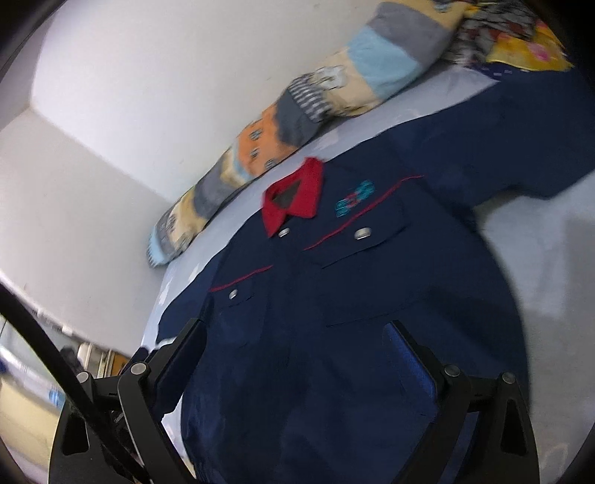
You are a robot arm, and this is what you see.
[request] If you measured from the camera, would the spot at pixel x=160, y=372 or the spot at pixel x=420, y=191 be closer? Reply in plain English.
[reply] Comparing the spot at pixel x=160, y=372 and the spot at pixel x=420, y=191, the smaller distance from the camera belongs to the spot at pixel x=160, y=372.
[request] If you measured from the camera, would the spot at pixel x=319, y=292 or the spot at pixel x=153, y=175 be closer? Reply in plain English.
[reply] Comparing the spot at pixel x=319, y=292 and the spot at pixel x=153, y=175, the smaller distance from the camera belongs to the spot at pixel x=319, y=292.
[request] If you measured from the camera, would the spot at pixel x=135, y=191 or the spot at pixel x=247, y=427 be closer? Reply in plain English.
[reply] Comparing the spot at pixel x=135, y=191 and the spot at pixel x=247, y=427, the smaller distance from the camera belongs to the spot at pixel x=247, y=427.
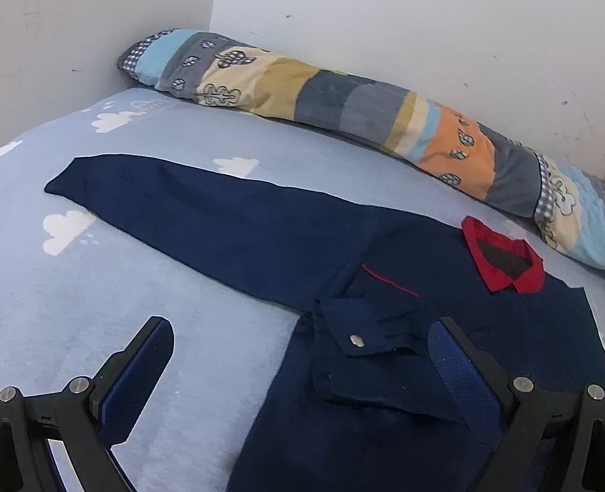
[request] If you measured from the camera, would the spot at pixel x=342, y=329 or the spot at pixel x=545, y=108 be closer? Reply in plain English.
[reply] Comparing the spot at pixel x=342, y=329 and the spot at pixel x=545, y=108, the smaller distance from the camera belongs to the spot at pixel x=342, y=329.
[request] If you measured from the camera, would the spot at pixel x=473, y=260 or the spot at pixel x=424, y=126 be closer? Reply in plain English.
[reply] Comparing the spot at pixel x=473, y=260 and the spot at pixel x=424, y=126, the smaller distance from the camera belongs to the spot at pixel x=473, y=260.
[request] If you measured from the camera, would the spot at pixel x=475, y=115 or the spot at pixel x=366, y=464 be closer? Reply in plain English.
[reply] Comparing the spot at pixel x=475, y=115 and the spot at pixel x=366, y=464, the smaller distance from the camera belongs to the spot at pixel x=366, y=464.
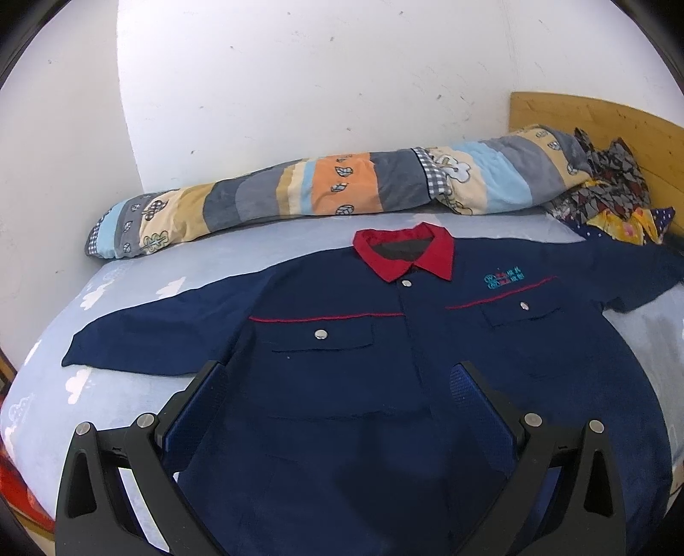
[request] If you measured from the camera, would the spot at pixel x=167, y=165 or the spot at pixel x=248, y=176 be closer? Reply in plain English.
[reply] Comparing the spot at pixel x=167, y=165 and the spot at pixel x=248, y=176, the smaller distance from the camera belongs to the spot at pixel x=248, y=176.
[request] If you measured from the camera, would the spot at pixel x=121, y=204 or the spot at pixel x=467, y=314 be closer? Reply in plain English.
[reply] Comparing the spot at pixel x=121, y=204 and the spot at pixel x=467, y=314, the smaller distance from the camera belongs to the spot at pixel x=467, y=314.
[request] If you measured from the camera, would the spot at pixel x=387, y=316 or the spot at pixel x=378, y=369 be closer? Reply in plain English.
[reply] Comparing the spot at pixel x=387, y=316 and the spot at pixel x=378, y=369, the smaller distance from the camera belongs to the spot at pixel x=378, y=369.
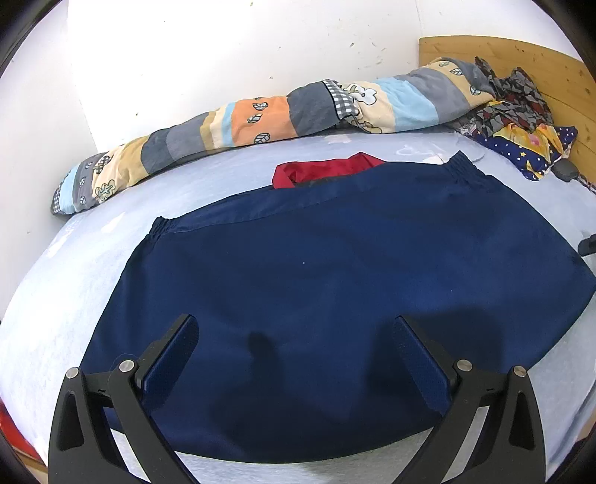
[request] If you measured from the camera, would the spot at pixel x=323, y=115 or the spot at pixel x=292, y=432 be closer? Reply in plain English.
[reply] Comparing the spot at pixel x=323, y=115 and the spot at pixel x=292, y=432, the smaller distance from the camera belongs to the spot at pixel x=292, y=432.
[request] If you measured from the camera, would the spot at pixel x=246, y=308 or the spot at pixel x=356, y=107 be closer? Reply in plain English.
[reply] Comparing the spot at pixel x=246, y=308 and the spot at pixel x=356, y=107, the smaller distance from the camera belongs to the spot at pixel x=246, y=308.
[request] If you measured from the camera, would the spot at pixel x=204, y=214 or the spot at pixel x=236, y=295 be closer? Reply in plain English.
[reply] Comparing the spot at pixel x=204, y=214 and the spot at pixel x=236, y=295, the smaller distance from the camera belongs to the spot at pixel x=236, y=295.
